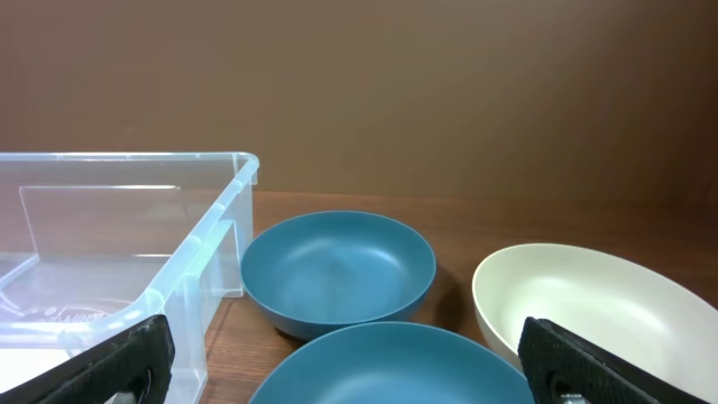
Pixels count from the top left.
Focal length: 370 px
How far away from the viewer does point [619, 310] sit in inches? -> 13.7
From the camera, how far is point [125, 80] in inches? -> 22.9
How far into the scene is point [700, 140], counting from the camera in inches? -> 22.0
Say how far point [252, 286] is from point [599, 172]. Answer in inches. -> 22.5
